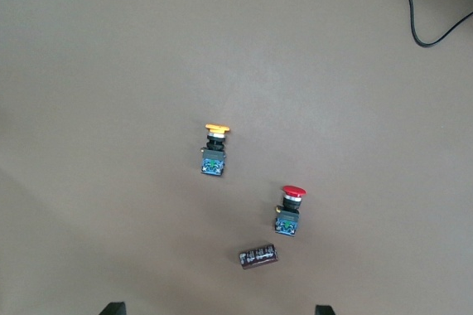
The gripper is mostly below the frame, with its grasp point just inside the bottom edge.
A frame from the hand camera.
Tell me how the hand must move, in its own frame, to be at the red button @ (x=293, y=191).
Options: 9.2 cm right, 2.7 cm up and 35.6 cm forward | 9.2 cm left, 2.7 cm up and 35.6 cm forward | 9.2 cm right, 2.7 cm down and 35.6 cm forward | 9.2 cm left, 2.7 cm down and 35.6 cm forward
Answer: 9.2 cm right, 2.7 cm up and 35.6 cm forward
